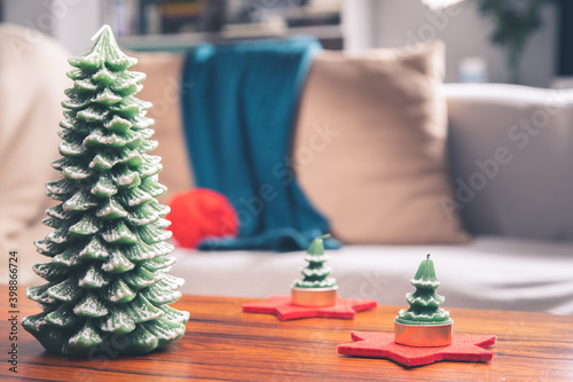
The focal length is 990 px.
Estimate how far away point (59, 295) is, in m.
0.655
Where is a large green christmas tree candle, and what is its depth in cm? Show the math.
Location: (107, 220)
Edge pixels: (107, 25), (109, 347)
Apparent size = sqrt((109 - 107)^2 + (347 - 25)^2) = 322 px
Real size: about 21.4 cm
Distance = focal length * real size / apparent size = 990 * 21.4 / 322 = 65.8 cm
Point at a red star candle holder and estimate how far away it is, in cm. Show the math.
Location: (418, 353)
Edge pixels: (338, 347), (492, 352)
Apparent size = sqrt((492 - 338)^2 + (352 - 347)^2) = 154 px
Real size: about 10.2 cm
Distance = focal length * real size / apparent size = 990 * 10.2 / 154 = 65.6 cm
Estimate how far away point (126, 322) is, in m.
0.653
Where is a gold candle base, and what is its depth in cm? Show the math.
Location: (423, 335)
Edge pixels: (394, 334), (450, 335)
Apparent size = sqrt((450 - 394)^2 + (335 - 334)^2) = 56 px
Real size: about 3.8 cm
Distance = focal length * real size / apparent size = 990 * 3.8 / 56 = 67.2 cm
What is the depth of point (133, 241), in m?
0.660
